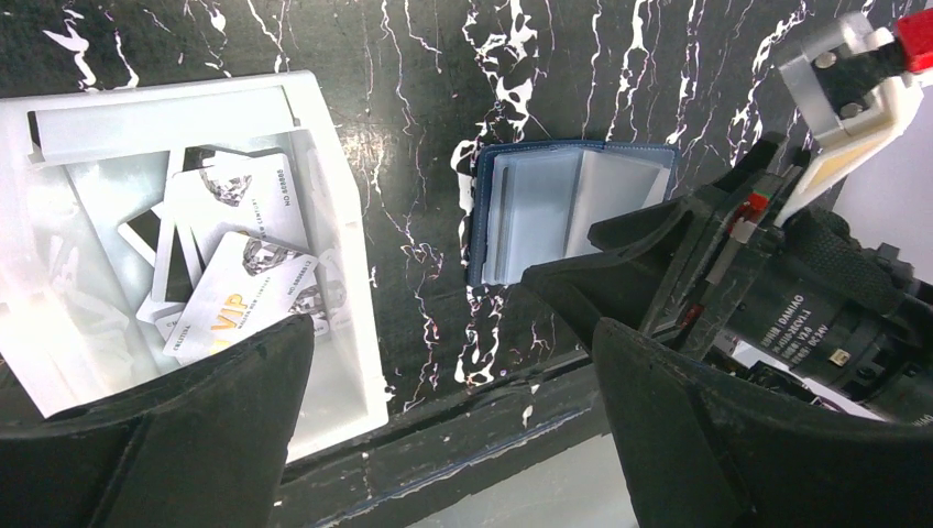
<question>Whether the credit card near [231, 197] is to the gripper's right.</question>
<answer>no</answer>
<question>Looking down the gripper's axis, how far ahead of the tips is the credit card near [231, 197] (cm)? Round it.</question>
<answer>around 10 centimeters</answer>
